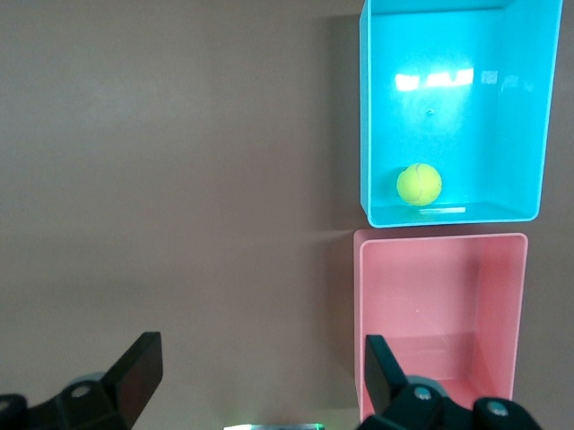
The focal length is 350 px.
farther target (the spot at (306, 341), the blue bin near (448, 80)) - The spot at (306, 341)
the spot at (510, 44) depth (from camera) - 517 mm
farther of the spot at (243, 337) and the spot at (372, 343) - The spot at (243, 337)
